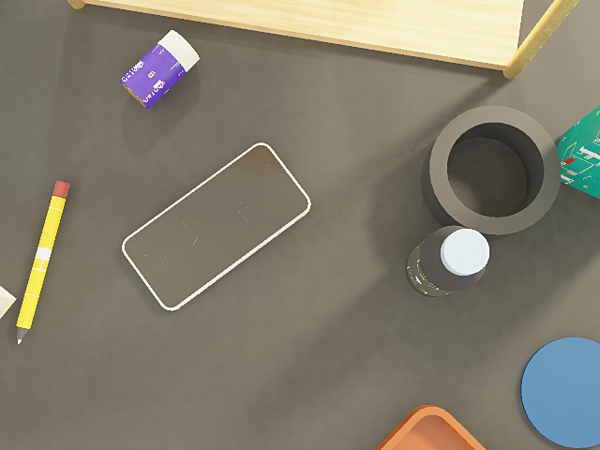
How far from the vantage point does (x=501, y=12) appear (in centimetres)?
68.5

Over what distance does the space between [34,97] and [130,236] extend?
15.0 centimetres

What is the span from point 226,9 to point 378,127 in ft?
0.538

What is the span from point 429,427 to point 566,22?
364mm

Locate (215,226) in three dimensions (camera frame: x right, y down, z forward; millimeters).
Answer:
(-70, 1, 664)

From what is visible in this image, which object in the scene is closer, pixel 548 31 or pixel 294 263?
pixel 548 31

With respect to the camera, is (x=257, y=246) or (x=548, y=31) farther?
(x=257, y=246)

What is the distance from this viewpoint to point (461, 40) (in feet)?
2.236

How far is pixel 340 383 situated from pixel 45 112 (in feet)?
1.109

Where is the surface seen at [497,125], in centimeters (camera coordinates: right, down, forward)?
(15.7, -8.0, 64.2)

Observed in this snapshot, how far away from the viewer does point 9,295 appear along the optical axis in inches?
25.83

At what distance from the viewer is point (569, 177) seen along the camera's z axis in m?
0.658

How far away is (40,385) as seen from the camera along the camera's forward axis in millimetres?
654

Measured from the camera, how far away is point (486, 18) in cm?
68.4

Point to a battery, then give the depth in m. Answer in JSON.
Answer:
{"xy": [159, 69], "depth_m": 0.658}

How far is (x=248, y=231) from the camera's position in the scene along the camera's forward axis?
0.663 meters

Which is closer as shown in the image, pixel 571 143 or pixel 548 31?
pixel 548 31

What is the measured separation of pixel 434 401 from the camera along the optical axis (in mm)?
652
